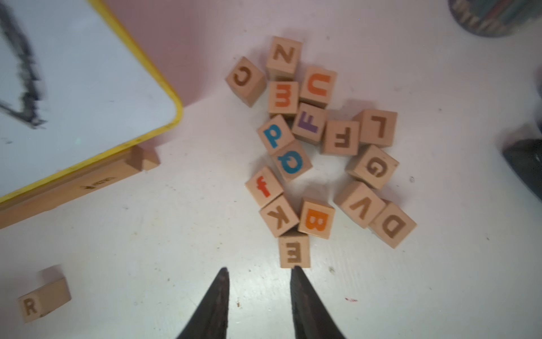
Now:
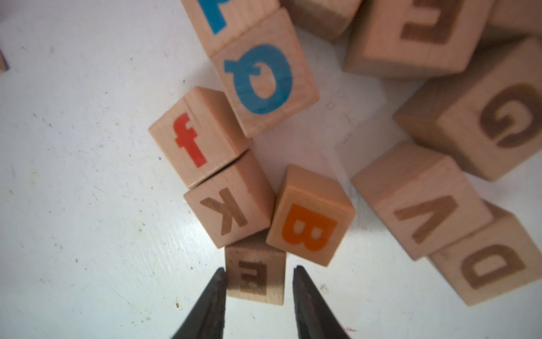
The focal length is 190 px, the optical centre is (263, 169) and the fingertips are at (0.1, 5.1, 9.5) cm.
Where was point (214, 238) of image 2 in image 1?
[273, 231]
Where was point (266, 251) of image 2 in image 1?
[298, 236]
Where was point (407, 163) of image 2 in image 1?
[350, 187]
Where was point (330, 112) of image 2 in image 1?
[318, 171]
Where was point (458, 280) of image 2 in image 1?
[384, 235]
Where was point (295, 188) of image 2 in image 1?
[308, 202]
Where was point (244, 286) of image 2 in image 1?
[289, 258]
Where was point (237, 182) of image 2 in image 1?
[283, 202]
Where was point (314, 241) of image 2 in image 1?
[320, 225]
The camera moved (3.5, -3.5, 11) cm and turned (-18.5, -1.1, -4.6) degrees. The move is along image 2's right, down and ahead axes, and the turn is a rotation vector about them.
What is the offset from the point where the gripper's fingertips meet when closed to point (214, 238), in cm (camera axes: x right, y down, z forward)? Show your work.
Match in image 1: (273, 231)
Lens distortion: small
Without the rotation = (273, 231) rotated by (18.5, 1.1, 4.6) degrees = (274, 168)
Disparity in y = 168 - 238 = -70 px
Pixels from centre = 168 - 169 = -1 px
Depth = (focal length * move down - pixels from centre * move ahead) / disparity = (190 * (-3.5) - (-1) * 11) / (-70) = (-665 - (-11)) / (-70) = -654 / (-70) = 9.3 cm
Right of the camera ≈ -2.4 cm
Down from the camera ≈ 3.2 cm
From the fingertips = (right, down, depth) - fingertips = (-2.4, 3.2, 9.3) - (0.1, 5.1, 9.5) = (-2.5, -1.9, -0.2) cm
Is that point where the fingertips would close? maybe
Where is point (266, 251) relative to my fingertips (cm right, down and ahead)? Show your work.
Match in image 1: (298, 236)
Lens distortion: small
Without the rotation = (298, 236) rotated by (18.5, 1.1, 4.6) degrees = (297, 175)
Disparity in y = 175 - 251 = -76 px
Pixels from centre = 175 - 169 = 6 px
Depth = (focal length * move down - pixels from centre * move ahead) / disparity = (190 * (-3.5) - 6 * 11) / (-76) = (-665 - 66) / (-76) = -731 / (-76) = 9.6 cm
Right of the camera ≈ 0.2 cm
Down from the camera ≈ 3.9 cm
From the fingertips = (right, down, depth) - fingertips = (0.2, 3.9, 9.6) - (0.1, 5.1, 9.5) = (0.1, -1.2, 0.1) cm
Is that point where the fingertips would close? maybe
